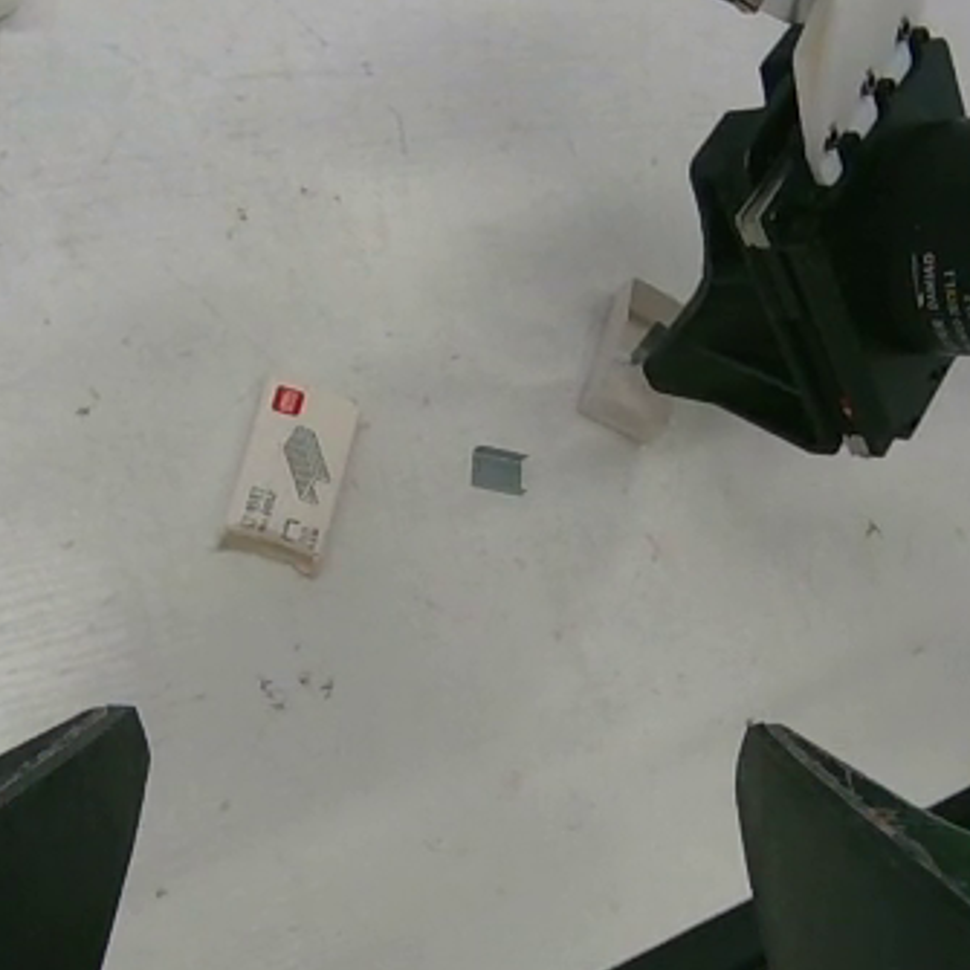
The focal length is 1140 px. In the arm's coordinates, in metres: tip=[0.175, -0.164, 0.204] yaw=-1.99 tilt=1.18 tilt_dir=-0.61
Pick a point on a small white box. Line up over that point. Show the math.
Small white box: at (293, 473)
Going straight down, the gripper lands at: (182, 824)
Error right in the image ≈ 0.022 m
Error up in the image ≈ 0.102 m
Image right, in the arm's axes = (cos(yaw), sin(yaw)) = (cos(-1.99), sin(-1.99)) = (-0.407, -0.913)
Image up, in the arm's axes = (-sin(yaw), cos(yaw)) = (0.913, -0.407)
Move = error right × image right + error up × image up = 0.022 × (-0.407, -0.913) + 0.102 × (0.913, -0.407) = (0.084, -0.062) m
New position = tip + move = (0.175, -0.164) + (0.084, -0.062) = (0.259, -0.226) m
Length of the move = √(0.084² + (-0.062)²) = 0.104 m
Lined up to begin with (within 0.02 m)? 0.104 ≥ 0.02, so no
